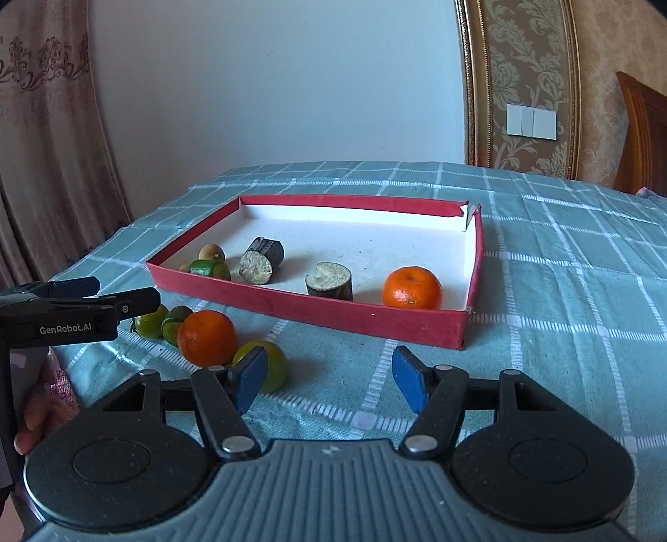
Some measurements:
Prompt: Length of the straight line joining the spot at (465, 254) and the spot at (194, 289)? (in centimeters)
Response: 27.3 centimeters

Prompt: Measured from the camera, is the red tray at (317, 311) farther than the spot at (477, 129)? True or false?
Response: false

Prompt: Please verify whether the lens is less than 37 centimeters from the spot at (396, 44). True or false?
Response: false

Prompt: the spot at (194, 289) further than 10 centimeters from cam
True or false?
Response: true

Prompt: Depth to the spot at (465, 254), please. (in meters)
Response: 0.297 meters

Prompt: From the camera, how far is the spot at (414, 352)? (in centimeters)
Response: 20.7 centimeters

